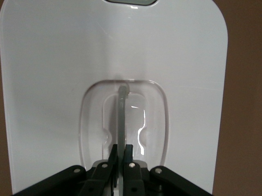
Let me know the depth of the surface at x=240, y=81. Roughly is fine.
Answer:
0.36 m
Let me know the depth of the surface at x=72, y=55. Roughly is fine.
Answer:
0.15 m
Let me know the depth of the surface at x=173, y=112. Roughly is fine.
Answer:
0.18 m
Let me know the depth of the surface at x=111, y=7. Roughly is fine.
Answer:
0.15 m
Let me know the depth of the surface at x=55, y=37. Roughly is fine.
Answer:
0.15 m
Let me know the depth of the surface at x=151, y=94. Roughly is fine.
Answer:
0.17 m
